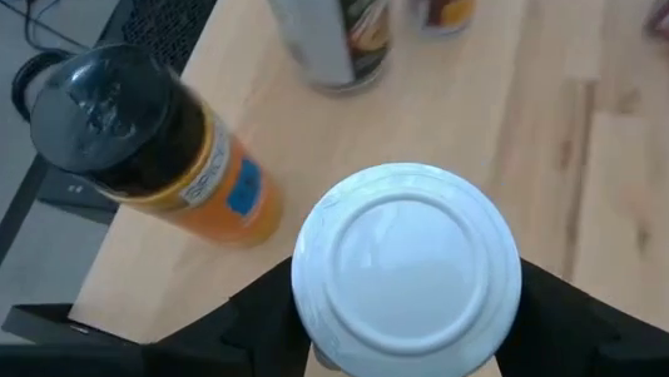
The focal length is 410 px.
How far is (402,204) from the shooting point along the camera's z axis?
8.0 cm

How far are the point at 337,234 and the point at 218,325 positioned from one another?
2.7 cm

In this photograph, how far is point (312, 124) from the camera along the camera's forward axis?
0.23 meters

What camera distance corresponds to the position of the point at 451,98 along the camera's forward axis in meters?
0.23

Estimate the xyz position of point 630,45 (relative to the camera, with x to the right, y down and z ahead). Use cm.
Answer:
(29.0, -14.0, 37.5)

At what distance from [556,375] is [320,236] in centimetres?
4.9

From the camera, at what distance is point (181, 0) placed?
678mm

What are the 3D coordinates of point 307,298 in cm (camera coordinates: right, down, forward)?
(-0.5, 2.1, 7.8)

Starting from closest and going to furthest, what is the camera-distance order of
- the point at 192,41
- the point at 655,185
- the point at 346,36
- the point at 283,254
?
the point at 346,36
the point at 283,254
the point at 655,185
the point at 192,41

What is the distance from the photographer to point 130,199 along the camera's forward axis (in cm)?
13.6

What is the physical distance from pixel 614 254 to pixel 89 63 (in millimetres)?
373

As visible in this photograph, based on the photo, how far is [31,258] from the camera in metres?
1.23

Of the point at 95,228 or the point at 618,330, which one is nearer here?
the point at 618,330

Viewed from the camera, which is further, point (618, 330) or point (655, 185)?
point (655, 185)

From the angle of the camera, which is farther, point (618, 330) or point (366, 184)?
point (366, 184)

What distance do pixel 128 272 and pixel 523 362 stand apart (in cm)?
21.0

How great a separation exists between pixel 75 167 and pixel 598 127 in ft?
1.30

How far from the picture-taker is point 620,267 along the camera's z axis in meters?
0.32

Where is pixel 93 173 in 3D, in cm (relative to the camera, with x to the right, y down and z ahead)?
(-6.8, -0.4, 11.9)

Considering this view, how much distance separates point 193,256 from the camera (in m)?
0.22

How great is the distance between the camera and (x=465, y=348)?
71 mm

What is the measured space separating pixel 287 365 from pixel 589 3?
475 millimetres

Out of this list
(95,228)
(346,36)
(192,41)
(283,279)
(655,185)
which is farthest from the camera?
(95,228)
